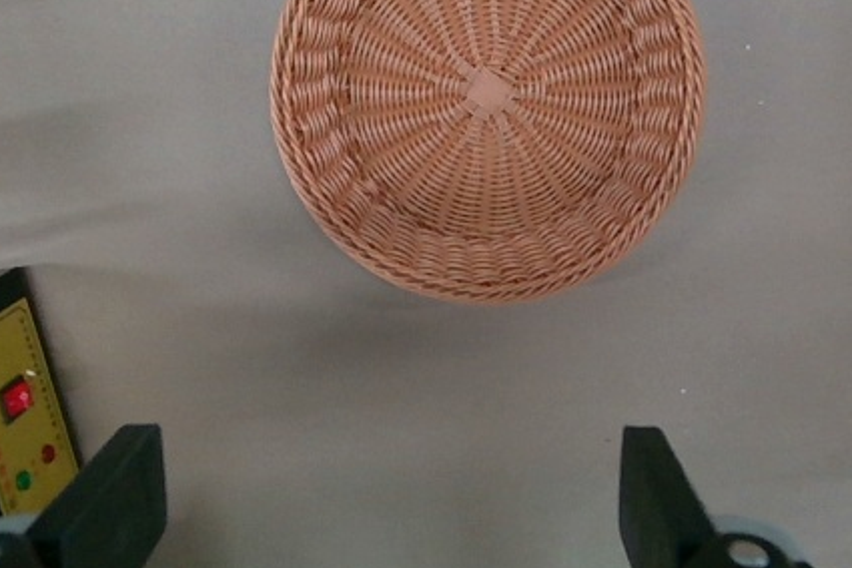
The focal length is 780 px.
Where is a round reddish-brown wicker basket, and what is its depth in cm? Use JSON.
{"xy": [488, 63], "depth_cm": 56.3}
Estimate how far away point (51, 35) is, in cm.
57.0
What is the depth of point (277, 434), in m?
0.635
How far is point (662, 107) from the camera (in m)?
0.546
